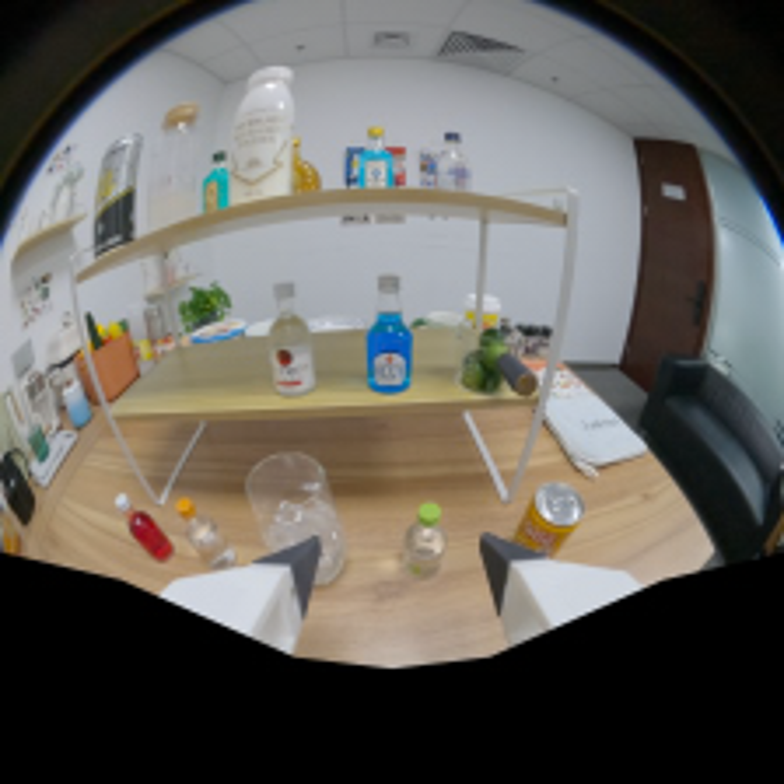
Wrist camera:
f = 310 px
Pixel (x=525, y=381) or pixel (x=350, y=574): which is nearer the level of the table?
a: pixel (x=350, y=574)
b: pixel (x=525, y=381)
a: pixel (x=350, y=574)
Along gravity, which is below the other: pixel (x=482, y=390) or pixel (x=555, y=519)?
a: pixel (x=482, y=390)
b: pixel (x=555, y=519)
b: pixel (x=555, y=519)
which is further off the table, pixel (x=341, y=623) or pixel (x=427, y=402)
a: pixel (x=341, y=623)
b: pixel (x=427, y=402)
b: pixel (x=427, y=402)
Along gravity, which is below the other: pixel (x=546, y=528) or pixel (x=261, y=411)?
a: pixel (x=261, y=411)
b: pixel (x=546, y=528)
b: pixel (x=546, y=528)
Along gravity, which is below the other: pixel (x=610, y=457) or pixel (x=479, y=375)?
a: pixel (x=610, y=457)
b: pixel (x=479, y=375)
a: pixel (x=610, y=457)
